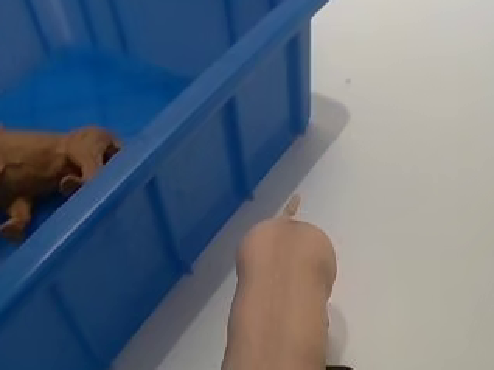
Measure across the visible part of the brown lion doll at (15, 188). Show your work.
True size ~ 4.7 cm
Edge pixels: (11, 238), (20, 130)
Size in pixels = sqrt((20 - 11)**2 + (238 - 130)**2) = 108 px
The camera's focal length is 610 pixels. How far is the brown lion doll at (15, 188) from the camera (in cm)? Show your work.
Distance from the camera = focal length * true size / size in pixels = 610 * 4.7 / 108 = 26.5 cm
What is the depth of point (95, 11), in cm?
32.7
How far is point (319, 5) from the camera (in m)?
0.240
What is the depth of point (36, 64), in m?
0.337
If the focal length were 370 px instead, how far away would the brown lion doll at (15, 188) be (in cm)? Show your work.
Distance from the camera = focal length * true size / size in pixels = 370 * 4.7 / 108 = 16.1 cm
